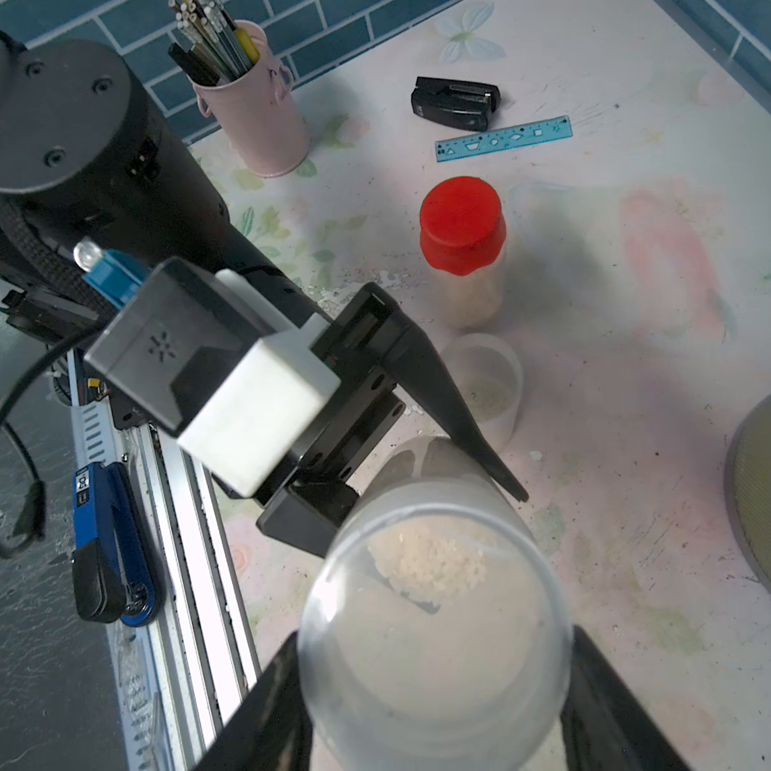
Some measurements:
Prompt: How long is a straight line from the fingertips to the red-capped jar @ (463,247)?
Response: about 11.5 in

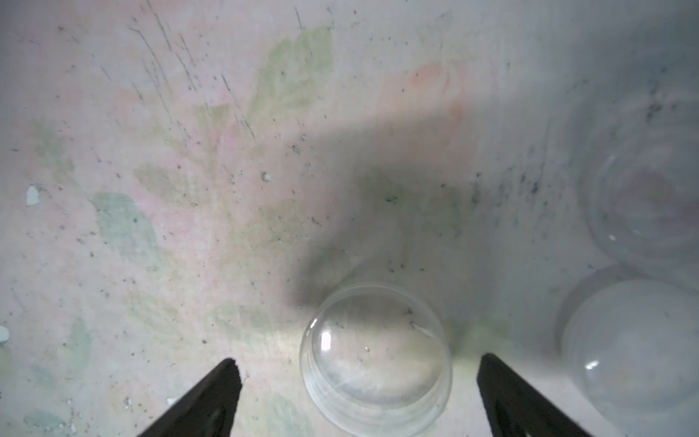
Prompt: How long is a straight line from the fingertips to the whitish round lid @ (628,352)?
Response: about 4.4 in

